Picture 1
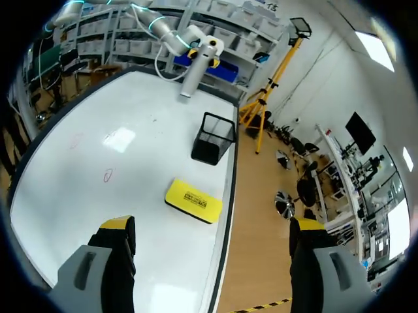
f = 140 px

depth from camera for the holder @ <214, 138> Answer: About 28.6 centimetres.
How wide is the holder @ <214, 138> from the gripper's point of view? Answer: About 7.4 centimetres.
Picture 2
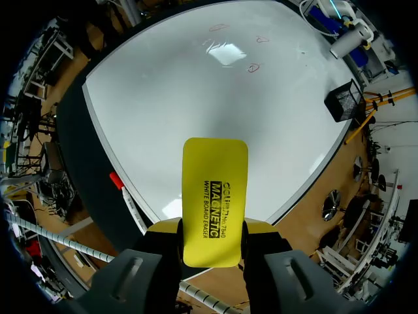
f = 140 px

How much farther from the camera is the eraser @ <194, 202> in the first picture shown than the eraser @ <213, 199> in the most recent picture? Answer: 16.2 centimetres.
